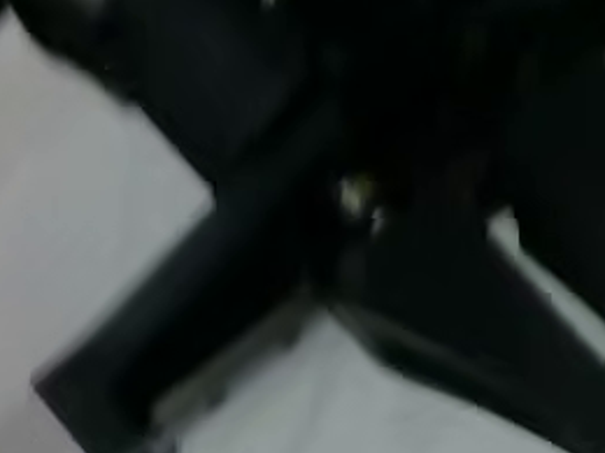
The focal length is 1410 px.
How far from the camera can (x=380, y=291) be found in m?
0.184

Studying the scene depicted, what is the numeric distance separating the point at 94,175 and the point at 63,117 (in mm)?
55

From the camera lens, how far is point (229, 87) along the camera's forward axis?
20.0 cm

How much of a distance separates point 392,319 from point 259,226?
0.077 feet

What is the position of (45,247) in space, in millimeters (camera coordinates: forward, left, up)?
(573, 100, -9)

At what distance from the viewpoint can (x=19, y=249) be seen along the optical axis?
58.5 cm

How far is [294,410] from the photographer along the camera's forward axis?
0.419 m

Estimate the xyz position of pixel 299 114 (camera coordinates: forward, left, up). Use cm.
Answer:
(19.8, 0.0, 1.5)

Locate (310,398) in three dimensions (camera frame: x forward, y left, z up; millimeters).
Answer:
(417, -2, -51)

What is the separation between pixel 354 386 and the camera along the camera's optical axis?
0.408m

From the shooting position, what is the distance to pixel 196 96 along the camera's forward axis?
20.3cm

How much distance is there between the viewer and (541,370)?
0.175 m

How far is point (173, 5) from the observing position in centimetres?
20.4

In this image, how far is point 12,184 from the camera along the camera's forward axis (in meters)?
0.620
